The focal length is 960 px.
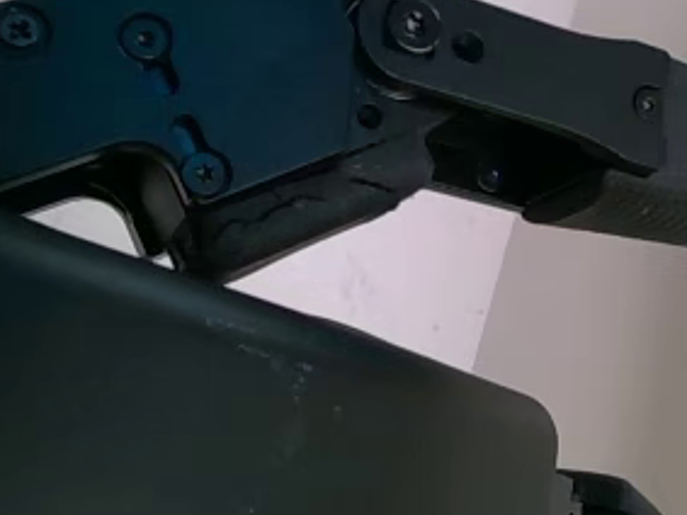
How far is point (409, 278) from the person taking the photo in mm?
564

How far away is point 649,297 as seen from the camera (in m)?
0.89

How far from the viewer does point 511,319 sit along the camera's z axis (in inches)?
36.41

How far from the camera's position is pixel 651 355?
862 mm

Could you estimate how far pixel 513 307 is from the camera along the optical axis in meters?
0.93

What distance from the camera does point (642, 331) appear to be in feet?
2.87

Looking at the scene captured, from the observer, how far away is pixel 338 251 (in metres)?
0.48

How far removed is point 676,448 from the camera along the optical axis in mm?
817

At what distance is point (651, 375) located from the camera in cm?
85.3
